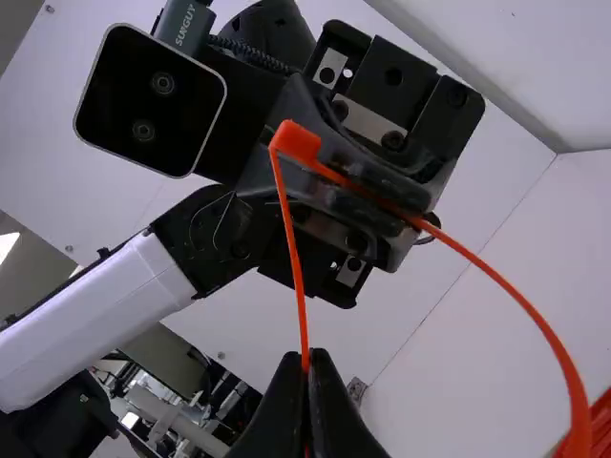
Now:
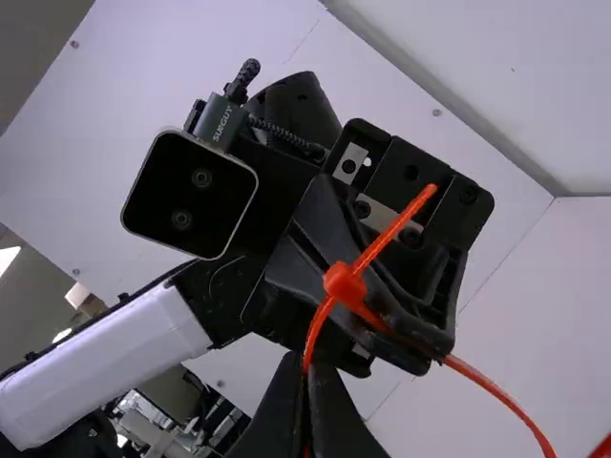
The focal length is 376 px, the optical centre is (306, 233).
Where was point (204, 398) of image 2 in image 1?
[209, 374]
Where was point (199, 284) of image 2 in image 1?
[179, 230]
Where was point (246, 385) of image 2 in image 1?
[247, 355]
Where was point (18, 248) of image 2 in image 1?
[17, 234]
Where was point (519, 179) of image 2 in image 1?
[519, 137]
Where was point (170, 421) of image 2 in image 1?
[179, 398]
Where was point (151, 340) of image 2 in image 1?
[132, 296]
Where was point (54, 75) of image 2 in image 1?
[31, 44]
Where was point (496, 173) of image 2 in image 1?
[496, 131]
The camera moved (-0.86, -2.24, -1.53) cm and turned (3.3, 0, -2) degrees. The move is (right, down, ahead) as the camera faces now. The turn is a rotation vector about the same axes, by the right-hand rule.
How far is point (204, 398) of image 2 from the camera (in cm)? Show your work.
In image 1: (209, 374)
Lens distortion: small
With the camera's turn undone = (209, 374) rotated by (-3.3, 0, 2) degrees = (201, 396)
Parallax in x = 201 - 204 = -3 px, too small to triangulate
Depth by eye ≈ 168.9 cm
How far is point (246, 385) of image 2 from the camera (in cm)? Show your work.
In image 1: (247, 355)
Lens distortion: small
With the camera's turn undone = (247, 355) rotated by (-3.3, 0, 2) degrees = (241, 377)
Parallax in y = 377 - 385 = -8 px, too small to triangulate
Depth by eye ≈ 80.5 cm
